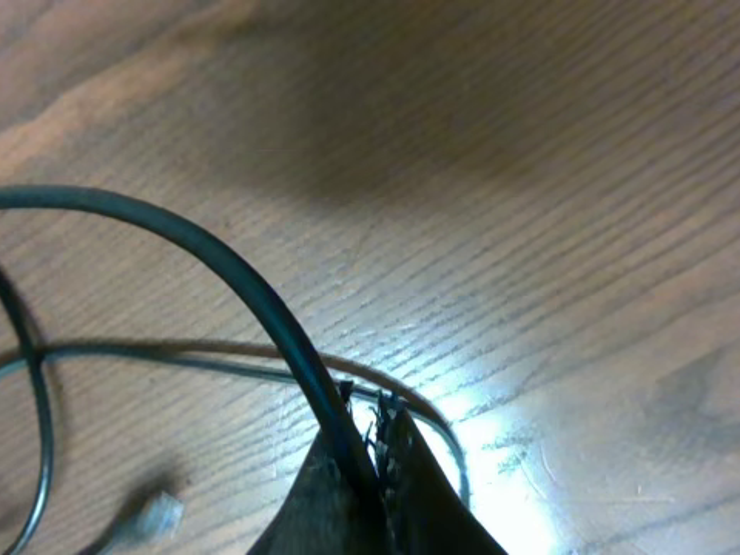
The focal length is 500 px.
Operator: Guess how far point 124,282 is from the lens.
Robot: 18.8 cm.
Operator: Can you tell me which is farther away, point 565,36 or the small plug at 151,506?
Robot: The small plug at 151,506.
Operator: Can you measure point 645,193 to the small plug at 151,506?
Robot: 22.2 cm.
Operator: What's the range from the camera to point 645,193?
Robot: 17.3 cm.
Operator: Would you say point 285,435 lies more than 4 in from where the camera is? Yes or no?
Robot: Yes.
